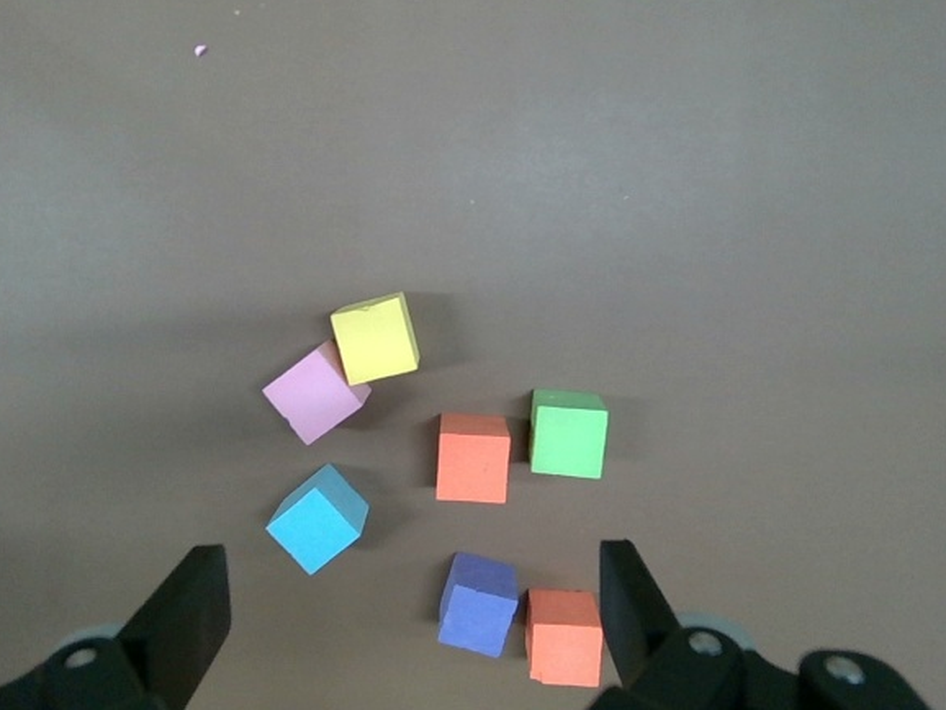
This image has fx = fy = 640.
The distance separating the orange block at (473, 440) from the fingertips is 374 millimetres.
To line up with the green cube, the gripper must shift right.
The lateral correction needed for the purple block at (313, 395) is to the left.
The Euclidean distance from the gripper fingertips to the light blue block at (319, 521) is 409 millimetres.
